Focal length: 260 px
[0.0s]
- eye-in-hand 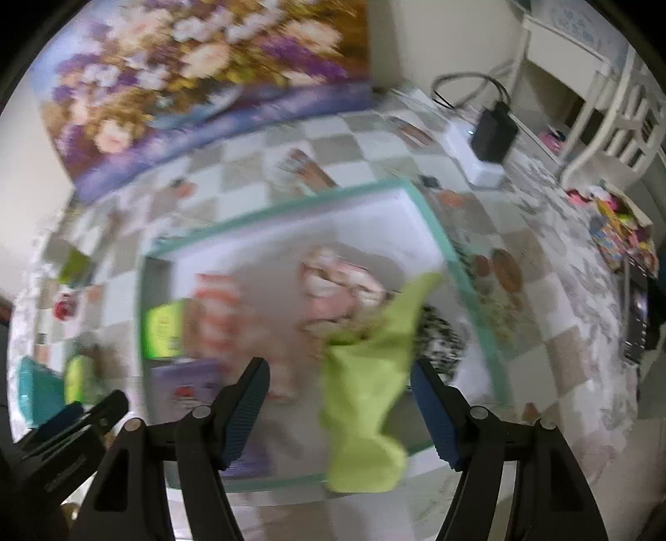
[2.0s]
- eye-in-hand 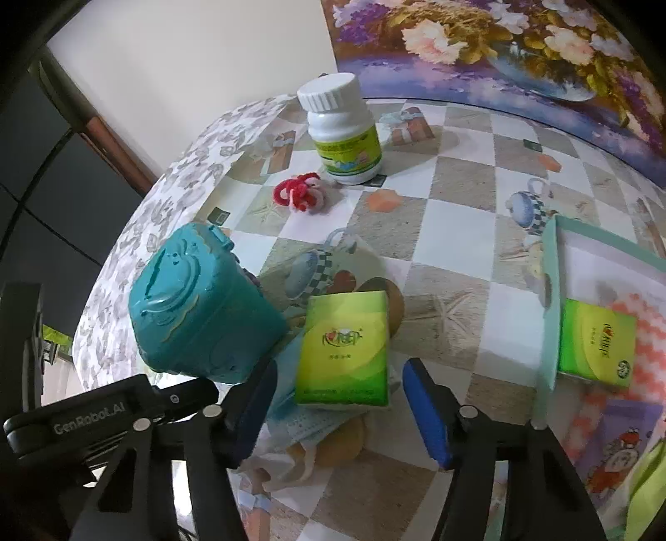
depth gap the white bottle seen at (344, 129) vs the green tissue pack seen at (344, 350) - 2 inches.
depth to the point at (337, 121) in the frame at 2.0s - 7 inches.
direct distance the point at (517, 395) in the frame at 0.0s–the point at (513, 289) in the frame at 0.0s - 4 inches.
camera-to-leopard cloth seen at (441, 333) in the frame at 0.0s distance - 7 inches.
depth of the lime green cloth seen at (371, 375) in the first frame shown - 6 inches.
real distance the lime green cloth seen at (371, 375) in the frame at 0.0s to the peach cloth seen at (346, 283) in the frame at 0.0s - 3 inches.
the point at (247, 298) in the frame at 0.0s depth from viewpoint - 9 inches.
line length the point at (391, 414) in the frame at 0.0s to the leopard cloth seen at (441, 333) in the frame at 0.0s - 3 inches.
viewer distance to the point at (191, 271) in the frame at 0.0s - 9 inches.
